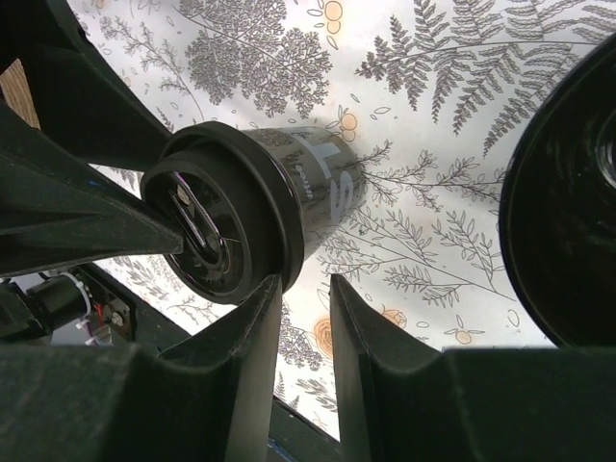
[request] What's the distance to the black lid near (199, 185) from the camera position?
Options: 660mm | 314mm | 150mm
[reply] 150mm
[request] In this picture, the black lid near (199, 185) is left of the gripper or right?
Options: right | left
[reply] left
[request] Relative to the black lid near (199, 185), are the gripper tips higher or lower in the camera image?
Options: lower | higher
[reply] lower
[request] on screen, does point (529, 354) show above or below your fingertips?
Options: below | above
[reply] below
